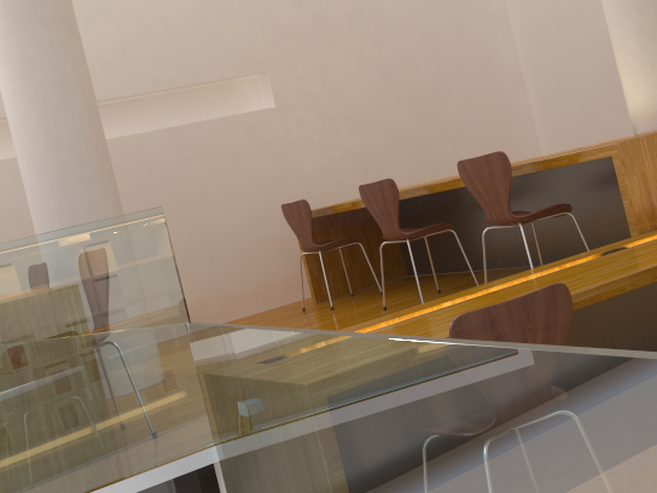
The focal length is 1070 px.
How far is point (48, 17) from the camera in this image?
505 cm

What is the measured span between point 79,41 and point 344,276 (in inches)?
106

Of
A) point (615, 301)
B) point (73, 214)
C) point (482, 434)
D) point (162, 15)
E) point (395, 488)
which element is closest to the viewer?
point (482, 434)

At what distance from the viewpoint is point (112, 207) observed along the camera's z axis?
5175mm

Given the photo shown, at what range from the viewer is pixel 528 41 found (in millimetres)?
8468

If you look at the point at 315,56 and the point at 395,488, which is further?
the point at 315,56

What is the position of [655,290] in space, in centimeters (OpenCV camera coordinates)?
(130, 17, 424)

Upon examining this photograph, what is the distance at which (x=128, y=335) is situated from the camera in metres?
3.31

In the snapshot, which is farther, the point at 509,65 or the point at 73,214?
the point at 509,65

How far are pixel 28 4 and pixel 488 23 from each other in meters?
4.47

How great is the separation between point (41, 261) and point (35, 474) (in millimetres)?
610

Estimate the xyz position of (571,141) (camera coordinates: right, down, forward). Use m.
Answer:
(1.91, -0.82, 8.31)

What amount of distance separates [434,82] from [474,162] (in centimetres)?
361

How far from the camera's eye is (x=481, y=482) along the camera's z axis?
1809 millimetres

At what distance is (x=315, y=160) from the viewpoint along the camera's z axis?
25.4ft

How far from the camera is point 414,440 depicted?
201cm

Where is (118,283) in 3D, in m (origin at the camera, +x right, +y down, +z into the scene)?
(-0.64, 0.11, 3.31)

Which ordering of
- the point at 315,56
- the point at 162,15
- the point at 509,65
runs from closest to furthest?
1. the point at 162,15
2. the point at 315,56
3. the point at 509,65

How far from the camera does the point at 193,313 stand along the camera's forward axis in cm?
727

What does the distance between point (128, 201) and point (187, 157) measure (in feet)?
1.69

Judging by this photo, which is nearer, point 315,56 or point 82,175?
point 82,175

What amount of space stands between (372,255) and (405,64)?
170 cm

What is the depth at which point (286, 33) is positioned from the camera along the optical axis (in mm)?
7715
